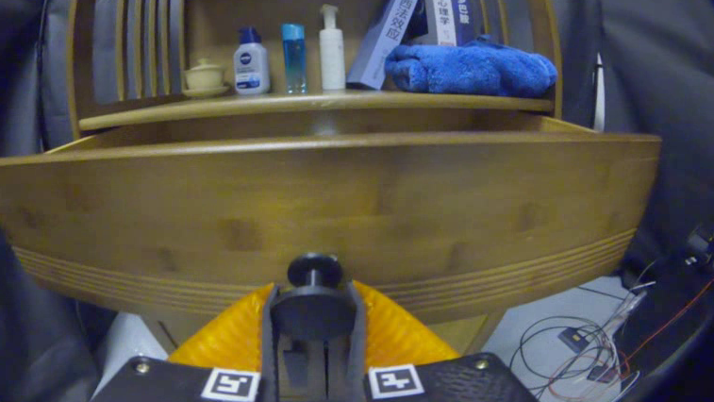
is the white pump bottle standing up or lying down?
standing upright
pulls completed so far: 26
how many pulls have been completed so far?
26 pulls have been completed so far.
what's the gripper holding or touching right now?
a round black knob
From where this photo was taken, how far away is the point at x=494, y=267? Roughly is fine.
7 in
Find the distance between the drawer at x=317, y=208 and the camera. Roughly is fine.
6 in
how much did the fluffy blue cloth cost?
i can't tell the price of the cloth from a photo.
Which is the more distant of the point at x=349, y=107 and the point at x=204, y=159?
the point at x=349, y=107
At what distance from the camera does the spot at x=317, y=103 appear? Roughly is fine.
10 in
